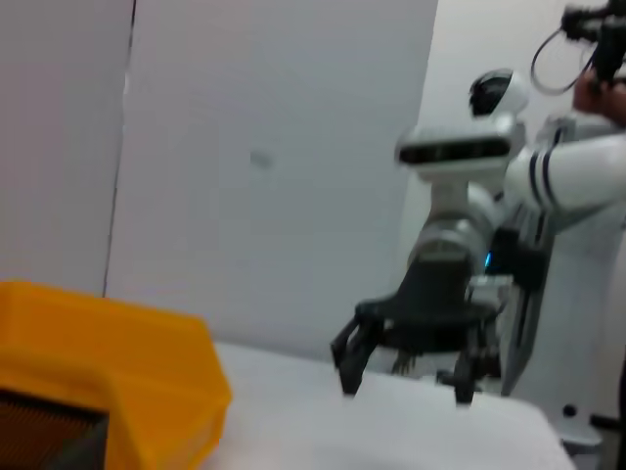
### Which one is less deep in the scene, pixel <243, 86> or pixel <90, 316>?
pixel <90, 316>

### What depth does the camera see pixel <138, 57> at? No need to be exact. Say it as you would aloud.
eighty-two centimetres

### Please tell me the depth of pixel <278, 100> as seen from the camera. No need to be exact. Say it as you would aloud.
eighty-one centimetres

### Is pixel <90, 189> nearer than 30 centimetres to the camera or not? (yes/no)
no

### How far into the scene is pixel <105, 48>, counting from the camera? No need to be exact. Say it as you would aloud.
seventy-nine centimetres

### What depth does the camera see pixel <302, 302> at? No need to be exact. Say it as you would aloud.
eighty-three centimetres

